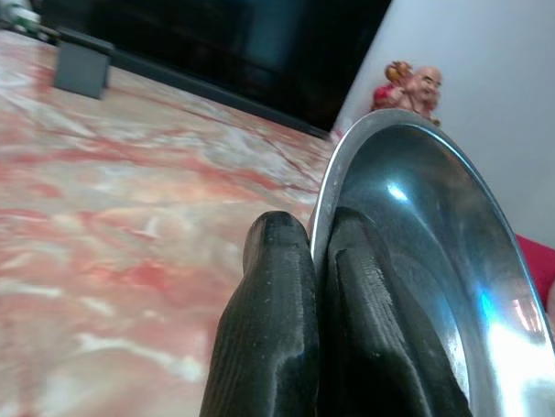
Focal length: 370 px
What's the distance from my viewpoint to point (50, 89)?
51.7 centimeters.
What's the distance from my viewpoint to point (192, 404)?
20.3 centimeters.
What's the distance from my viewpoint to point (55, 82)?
52.3 centimeters.
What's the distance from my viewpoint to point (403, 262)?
17.2 centimeters.
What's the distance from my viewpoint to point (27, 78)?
52.0 centimeters.
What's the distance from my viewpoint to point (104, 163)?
39.4 centimeters.
